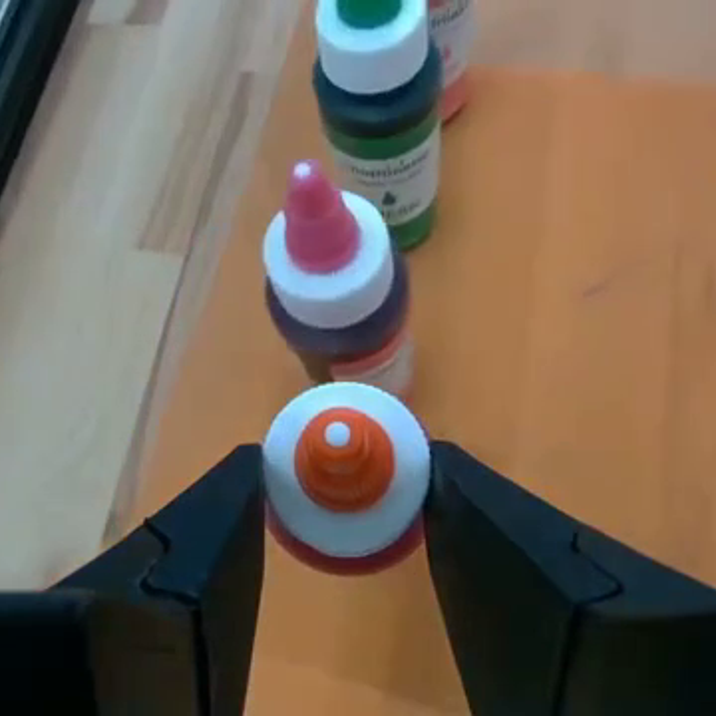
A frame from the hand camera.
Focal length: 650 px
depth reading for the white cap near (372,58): 15.5cm
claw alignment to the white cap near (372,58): right 0.9cm, up 7.2cm
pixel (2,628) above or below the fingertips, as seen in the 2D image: below
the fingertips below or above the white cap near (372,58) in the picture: below
